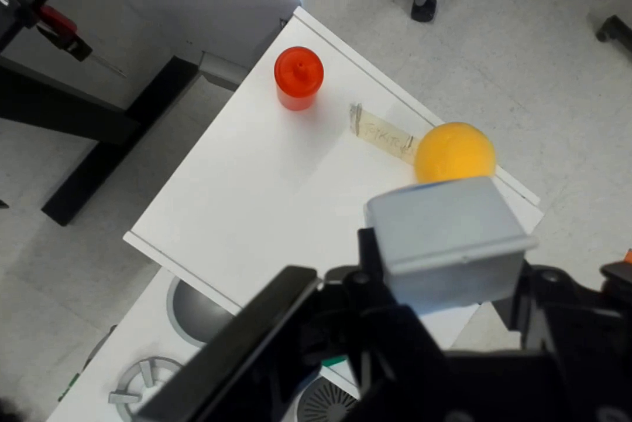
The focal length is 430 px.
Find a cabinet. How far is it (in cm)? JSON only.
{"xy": [234, 204], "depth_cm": 38.3}
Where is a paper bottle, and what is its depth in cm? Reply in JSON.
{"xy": [445, 234], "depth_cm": 13.8}
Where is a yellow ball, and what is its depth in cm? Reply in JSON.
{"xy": [454, 149], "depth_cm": 34.3}
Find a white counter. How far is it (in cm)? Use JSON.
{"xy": [142, 333], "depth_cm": 74.6}
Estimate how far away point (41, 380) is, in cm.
115.1
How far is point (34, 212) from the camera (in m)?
1.110
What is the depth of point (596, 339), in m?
0.093
